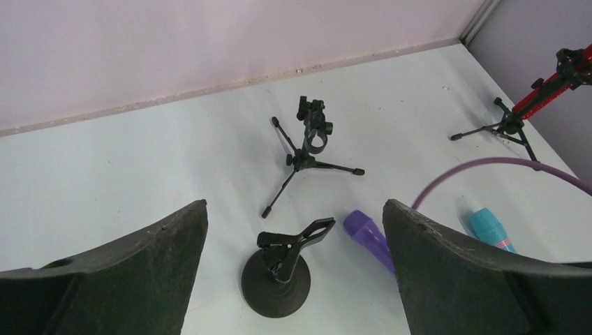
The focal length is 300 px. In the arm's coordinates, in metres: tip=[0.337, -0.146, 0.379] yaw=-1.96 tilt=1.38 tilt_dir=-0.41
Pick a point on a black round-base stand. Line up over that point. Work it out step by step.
Black round-base stand: at (274, 298)
Where the gripper would land: (279, 266)
Offset right in the picture ≈ 0.003 m
Offset up in the picture ≈ -0.007 m
Picture right, in the arm's axes = (cos(yaw), sin(yaw)) = (cos(-1.96), sin(-1.96)) = (-0.379, -0.925)
Picture up, in the arm's axes = (-sin(yaw), cos(yaw)) = (0.925, -0.379)
Move = offset right × picture right + offset up × picture up = 0.003 × (-0.379, -0.925) + (-0.007) × (0.925, -0.379) = (-0.008, 0.000) m
Goal = tip + move = (0.337, -0.146) + (-0.008, 0.000) = (0.329, -0.146) m
Distance to move = √((-0.008)² + 0.000²) = 0.008 m
Lined up before moving (within 0.02 m)? 0.008 < 0.02, so yes
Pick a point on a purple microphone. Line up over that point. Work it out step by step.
Purple microphone: at (360, 227)
Where the gripper would land: (279, 266)
Offset right in the picture ≈ 0.137 m
Offset up in the picture ≈ 0.097 m
Picture right, in the arm's axes = (cos(yaw), sin(yaw)) = (cos(-1.96), sin(-1.96)) = (-0.379, -0.925)
Picture up, in the arm's axes = (-sin(yaw), cos(yaw)) = (0.925, -0.379)
Move = offset right × picture right + offset up × picture up = 0.137 × (-0.379, -0.925) + 0.097 × (0.925, -0.379) = (0.038, -0.163) m
Goal = tip + move = (0.337, -0.146) + (0.038, -0.163) = (0.375, -0.309) m
Distance to move = √(0.038² + (-0.163)²) = 0.167 m
Lined up before moving (within 0.02 m)? 0.167 ≥ 0.02, so no
